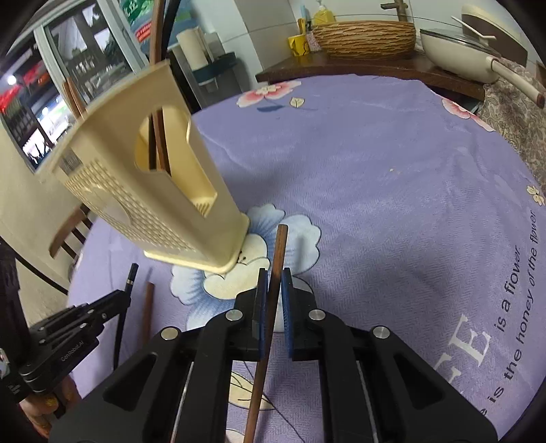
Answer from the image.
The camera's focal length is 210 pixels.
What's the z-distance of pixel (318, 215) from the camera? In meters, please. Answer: Around 0.176 m.
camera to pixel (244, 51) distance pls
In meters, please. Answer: Looks like 0.647 m.
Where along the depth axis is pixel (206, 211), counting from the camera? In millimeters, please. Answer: Roughly 144 mm from the viewpoint.
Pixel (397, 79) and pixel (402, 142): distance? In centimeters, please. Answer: Estimated: 26.0 cm.
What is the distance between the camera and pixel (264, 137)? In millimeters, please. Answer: It's about 287 mm away.
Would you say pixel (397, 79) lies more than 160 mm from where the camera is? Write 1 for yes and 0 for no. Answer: 1
